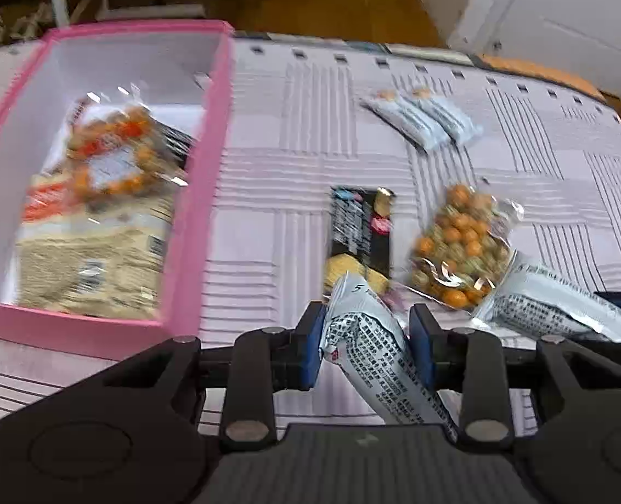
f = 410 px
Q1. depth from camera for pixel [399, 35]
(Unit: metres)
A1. 1.295 metres.

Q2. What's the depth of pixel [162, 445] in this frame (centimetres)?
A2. 5.7 centimetres.

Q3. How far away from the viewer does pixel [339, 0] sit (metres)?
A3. 1.358 metres.

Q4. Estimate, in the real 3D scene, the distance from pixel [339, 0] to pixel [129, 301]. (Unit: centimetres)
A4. 149.3 centimetres.

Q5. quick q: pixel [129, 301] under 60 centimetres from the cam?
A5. Yes.

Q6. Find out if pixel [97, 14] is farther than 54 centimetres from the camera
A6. Yes.

